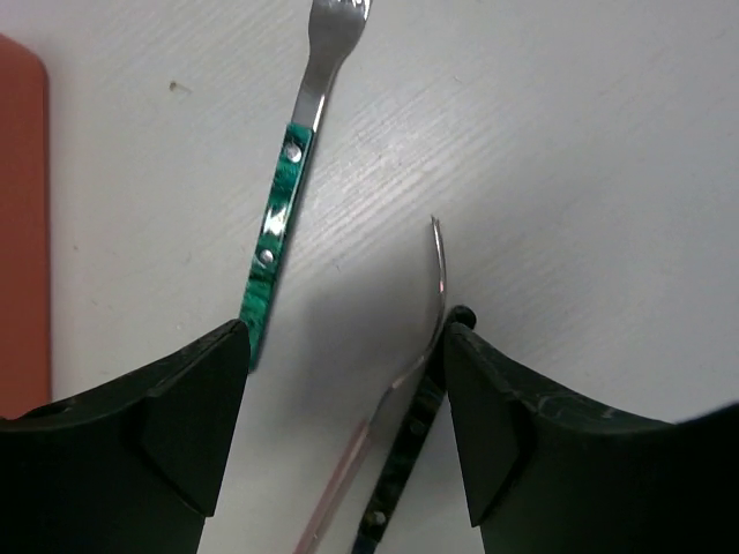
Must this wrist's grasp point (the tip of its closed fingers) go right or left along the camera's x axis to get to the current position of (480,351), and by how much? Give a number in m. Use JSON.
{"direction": "right", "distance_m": 0.035}

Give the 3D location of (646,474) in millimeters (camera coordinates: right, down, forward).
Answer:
(30, 20, 47)

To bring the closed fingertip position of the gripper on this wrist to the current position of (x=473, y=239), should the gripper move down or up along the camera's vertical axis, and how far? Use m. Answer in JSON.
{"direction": "up", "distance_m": 0.035}

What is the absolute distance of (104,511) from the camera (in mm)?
70

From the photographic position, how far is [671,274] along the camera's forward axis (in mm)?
197

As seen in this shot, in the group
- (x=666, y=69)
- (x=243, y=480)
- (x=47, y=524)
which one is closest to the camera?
(x=47, y=524)

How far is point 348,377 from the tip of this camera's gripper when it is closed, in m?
0.067

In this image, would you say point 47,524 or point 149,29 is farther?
point 149,29

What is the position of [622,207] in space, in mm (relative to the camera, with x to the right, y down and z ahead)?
(114, -32, 195)

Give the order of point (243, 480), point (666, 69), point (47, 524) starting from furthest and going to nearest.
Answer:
point (243, 480)
point (666, 69)
point (47, 524)

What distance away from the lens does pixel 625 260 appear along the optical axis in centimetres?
19.8

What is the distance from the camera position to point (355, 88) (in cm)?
19.7

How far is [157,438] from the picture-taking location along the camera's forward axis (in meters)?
0.085

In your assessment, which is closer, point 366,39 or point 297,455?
point 366,39

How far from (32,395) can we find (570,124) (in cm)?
26.8

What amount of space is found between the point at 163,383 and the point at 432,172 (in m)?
0.146

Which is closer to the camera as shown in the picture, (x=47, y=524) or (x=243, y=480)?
(x=47, y=524)

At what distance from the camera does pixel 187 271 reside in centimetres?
21.0

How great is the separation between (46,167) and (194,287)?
0.087 m

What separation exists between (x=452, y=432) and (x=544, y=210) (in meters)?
0.109

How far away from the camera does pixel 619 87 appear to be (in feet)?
0.624

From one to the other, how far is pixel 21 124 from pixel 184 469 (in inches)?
6.87

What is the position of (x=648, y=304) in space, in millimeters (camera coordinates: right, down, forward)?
(128, 10, 199)

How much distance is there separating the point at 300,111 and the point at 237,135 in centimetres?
3.1

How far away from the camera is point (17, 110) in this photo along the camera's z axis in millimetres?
186

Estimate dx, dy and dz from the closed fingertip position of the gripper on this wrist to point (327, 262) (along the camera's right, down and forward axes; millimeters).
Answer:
(-10, -25, 56)

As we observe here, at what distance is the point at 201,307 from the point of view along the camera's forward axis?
21.2cm
